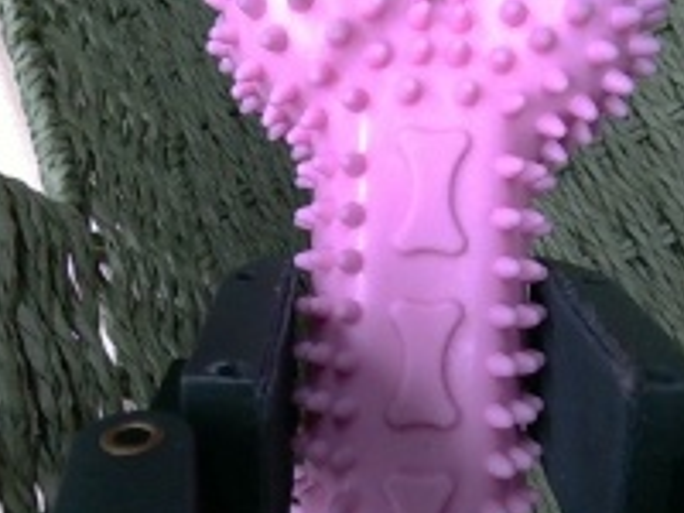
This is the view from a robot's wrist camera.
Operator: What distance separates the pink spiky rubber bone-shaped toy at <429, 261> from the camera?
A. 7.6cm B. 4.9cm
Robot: A
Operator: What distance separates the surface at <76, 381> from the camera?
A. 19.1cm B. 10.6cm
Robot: B
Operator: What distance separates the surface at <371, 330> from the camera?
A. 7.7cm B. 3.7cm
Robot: A
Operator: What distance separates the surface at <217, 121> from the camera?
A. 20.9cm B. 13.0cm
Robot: A
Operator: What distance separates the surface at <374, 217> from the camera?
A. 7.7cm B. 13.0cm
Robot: A
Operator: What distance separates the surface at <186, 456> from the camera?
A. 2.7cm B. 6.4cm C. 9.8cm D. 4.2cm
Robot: B
